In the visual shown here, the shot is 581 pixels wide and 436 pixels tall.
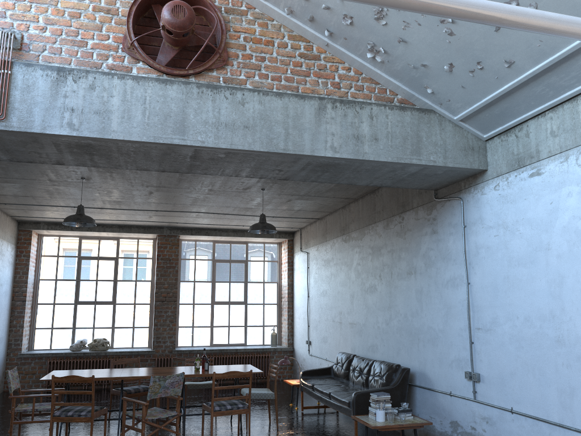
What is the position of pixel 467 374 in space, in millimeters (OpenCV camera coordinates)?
(2100, 1857, 5977)

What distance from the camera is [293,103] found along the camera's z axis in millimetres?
5328

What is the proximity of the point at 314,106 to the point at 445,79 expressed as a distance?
139 centimetres

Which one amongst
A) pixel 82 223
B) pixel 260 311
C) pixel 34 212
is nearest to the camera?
pixel 82 223

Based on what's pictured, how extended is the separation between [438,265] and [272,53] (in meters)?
3.51

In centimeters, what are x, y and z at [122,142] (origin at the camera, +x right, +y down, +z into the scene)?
(-163, -73, 487)

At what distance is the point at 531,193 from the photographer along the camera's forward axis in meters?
5.16

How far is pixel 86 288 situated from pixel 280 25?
9.80 m

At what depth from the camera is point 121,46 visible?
5.04m

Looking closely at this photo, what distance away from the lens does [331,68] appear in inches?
222

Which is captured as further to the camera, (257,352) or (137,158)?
(257,352)

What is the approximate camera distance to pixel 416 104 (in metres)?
5.83

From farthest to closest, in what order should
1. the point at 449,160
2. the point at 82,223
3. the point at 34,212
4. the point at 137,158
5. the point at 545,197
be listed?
the point at 34,212
the point at 82,223
the point at 449,160
the point at 137,158
the point at 545,197

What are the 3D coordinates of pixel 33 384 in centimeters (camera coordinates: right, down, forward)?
(-591, 382, 1156)

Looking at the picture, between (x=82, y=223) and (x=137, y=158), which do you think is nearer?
(x=137, y=158)

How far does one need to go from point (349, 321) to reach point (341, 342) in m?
0.61

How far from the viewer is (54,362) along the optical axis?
11745 millimetres

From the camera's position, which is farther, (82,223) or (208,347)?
(208,347)

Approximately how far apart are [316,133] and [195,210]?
5.93 meters

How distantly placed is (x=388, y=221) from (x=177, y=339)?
7.46 m

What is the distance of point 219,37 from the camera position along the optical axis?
544cm

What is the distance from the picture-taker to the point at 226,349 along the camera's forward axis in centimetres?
1275

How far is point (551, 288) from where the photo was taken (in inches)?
191
